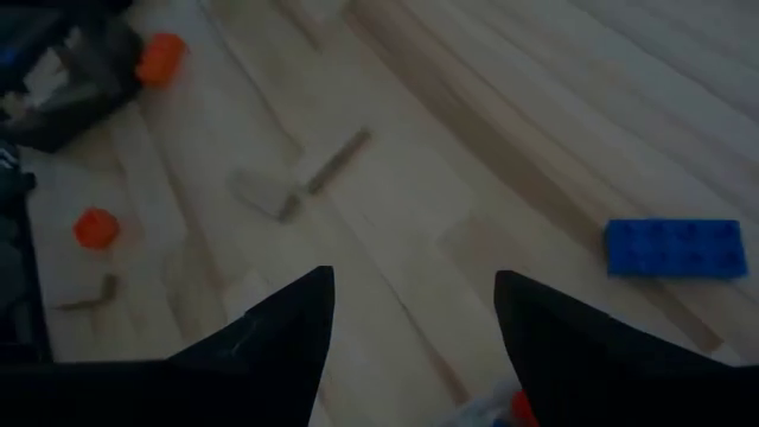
**does the tool need to go right to center on the blue brick**
Yes

**how far till the fingertips are even with the blue brick
In centimetres, please.**
About 10.4 cm

